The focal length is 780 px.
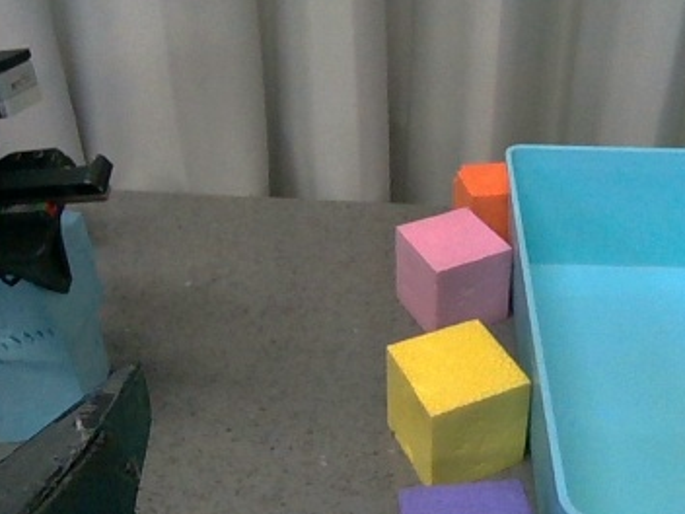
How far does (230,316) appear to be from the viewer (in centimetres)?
56.7

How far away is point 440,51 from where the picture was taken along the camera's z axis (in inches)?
25.84

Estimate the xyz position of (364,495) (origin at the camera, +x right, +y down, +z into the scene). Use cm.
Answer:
(1.3, 13.0, 43.2)

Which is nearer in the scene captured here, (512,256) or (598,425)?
(598,425)

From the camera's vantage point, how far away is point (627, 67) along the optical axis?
63.1 cm

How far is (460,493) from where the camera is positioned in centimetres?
35.8

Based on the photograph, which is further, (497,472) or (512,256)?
(512,256)

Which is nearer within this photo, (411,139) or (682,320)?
(682,320)

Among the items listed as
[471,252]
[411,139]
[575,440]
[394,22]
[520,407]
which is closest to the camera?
[520,407]

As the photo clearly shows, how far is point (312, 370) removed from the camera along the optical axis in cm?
51.6

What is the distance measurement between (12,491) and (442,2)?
61.4 centimetres

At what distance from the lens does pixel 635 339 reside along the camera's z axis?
52.6 cm

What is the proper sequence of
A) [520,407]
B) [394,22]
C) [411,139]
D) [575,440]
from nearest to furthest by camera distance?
1. [520,407]
2. [575,440]
3. [394,22]
4. [411,139]

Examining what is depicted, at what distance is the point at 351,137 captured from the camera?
0.673m

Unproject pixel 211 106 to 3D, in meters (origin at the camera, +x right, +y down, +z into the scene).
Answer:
(-0.112, -0.130, 0.669)

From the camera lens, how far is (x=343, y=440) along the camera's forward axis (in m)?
0.465

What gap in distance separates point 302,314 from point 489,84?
25.6cm

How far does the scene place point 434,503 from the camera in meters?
0.355

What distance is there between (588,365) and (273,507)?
22.3 cm

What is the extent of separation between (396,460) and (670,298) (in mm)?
254

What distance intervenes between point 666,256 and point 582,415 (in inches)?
7.53

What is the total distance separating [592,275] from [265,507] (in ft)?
1.011

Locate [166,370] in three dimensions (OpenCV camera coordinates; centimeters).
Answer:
(-11.5, 7.4, 52.3)
